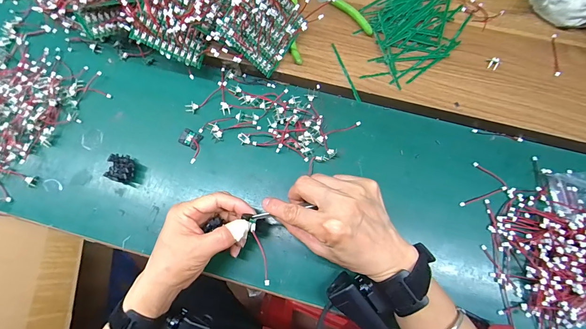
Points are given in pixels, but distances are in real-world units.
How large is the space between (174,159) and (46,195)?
169 mm

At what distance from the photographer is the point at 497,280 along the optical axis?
1.114 ft

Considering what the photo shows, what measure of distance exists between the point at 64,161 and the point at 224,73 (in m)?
0.237

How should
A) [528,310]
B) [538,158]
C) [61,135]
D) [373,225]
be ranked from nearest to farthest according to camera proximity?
[373,225] → [528,310] → [538,158] → [61,135]

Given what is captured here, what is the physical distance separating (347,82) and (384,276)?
0.745 ft

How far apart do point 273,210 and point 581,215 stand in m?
0.334

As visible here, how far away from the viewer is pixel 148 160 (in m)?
0.395

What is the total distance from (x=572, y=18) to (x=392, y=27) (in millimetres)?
206

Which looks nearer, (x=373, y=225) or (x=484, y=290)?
(x=373, y=225)

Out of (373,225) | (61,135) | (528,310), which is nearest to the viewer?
(373,225)

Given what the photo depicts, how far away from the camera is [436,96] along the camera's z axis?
1.195 feet

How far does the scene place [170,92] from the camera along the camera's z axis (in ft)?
1.351

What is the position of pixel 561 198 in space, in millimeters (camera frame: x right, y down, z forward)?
(308, 38, 349)

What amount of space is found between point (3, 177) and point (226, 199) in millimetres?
316

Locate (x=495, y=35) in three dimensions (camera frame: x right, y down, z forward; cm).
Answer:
(25.3, -16.1, 38.1)

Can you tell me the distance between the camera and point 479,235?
1.151ft

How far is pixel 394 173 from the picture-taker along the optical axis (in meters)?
0.374

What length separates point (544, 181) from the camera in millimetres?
357

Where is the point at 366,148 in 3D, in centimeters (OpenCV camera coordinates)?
(9.2, -2.0, 38.3)

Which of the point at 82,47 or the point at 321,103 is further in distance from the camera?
the point at 82,47

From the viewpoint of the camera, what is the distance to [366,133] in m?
0.386

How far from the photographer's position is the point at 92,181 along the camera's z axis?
38.7cm
